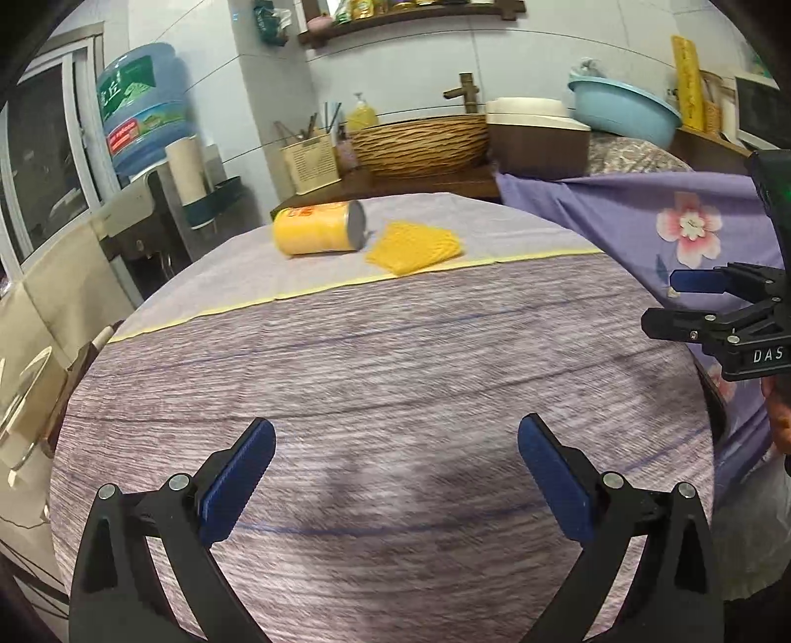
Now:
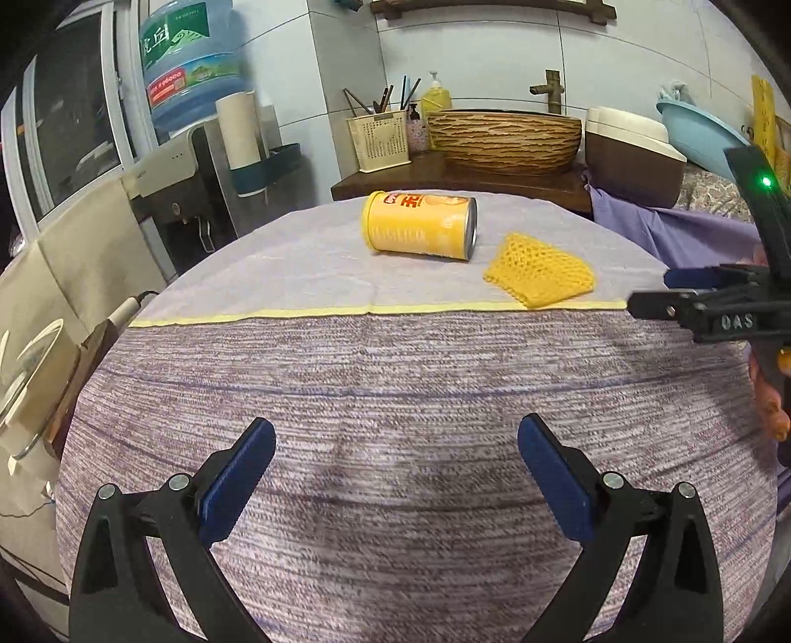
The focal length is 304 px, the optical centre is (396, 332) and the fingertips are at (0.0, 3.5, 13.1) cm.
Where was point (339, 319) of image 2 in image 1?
[255, 307]
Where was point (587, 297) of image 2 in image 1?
[455, 259]
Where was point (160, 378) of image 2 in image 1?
[132, 370]
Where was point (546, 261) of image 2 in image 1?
[417, 238]
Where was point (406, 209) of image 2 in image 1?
[303, 218]
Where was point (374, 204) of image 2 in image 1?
[281, 218]
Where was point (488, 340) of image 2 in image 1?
[357, 302]
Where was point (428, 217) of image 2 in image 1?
[318, 221]
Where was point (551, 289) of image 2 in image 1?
[418, 258]
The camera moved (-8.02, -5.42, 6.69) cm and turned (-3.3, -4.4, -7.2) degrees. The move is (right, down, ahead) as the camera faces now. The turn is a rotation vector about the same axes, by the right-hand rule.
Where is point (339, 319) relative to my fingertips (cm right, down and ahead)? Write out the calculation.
Match in image 1: (255, 307)
Lens distortion: too large to triangulate
Estimated depth: about 26.1 cm
Right of the camera = (x - centre x) * depth / focal length = (339 - 396) * 26.1 / 304 = -4.9 cm
Down from the camera = (y - centre y) * depth / focal length = (319 - 332) * 26.1 / 304 = -1.1 cm
From the fingertips = (right, down, depth) - fingertips = (-4.9, -1.1, 26.1) - (0.0, 3.5, 13.1) = (-4.9, -4.6, 13.0) cm
If I closed now, would that point be between the fingertips? no
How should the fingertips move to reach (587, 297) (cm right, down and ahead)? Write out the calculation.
Match in image 1: (455, 259)
Lens distortion: too large to triangulate
Estimated depth: about 24.7 cm
Right of the camera: about 18.1 cm
Down from the camera: about -3.3 cm
From the fingertips = (right, down, depth) - fingertips = (18.1, -3.3, 24.7) - (0.0, 3.5, 13.1) = (18.1, -6.8, 11.6) cm
If I closed now, would that point be between the fingertips? no
